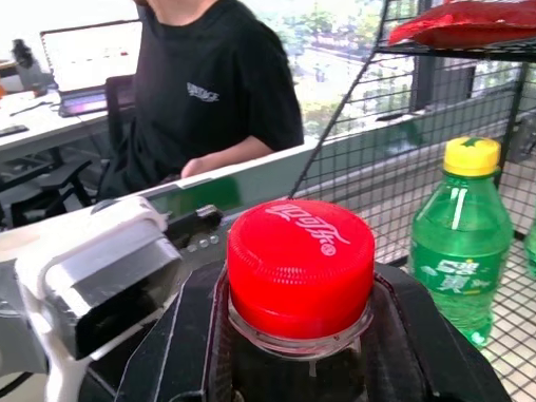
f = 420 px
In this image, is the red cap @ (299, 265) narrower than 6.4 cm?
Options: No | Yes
Yes
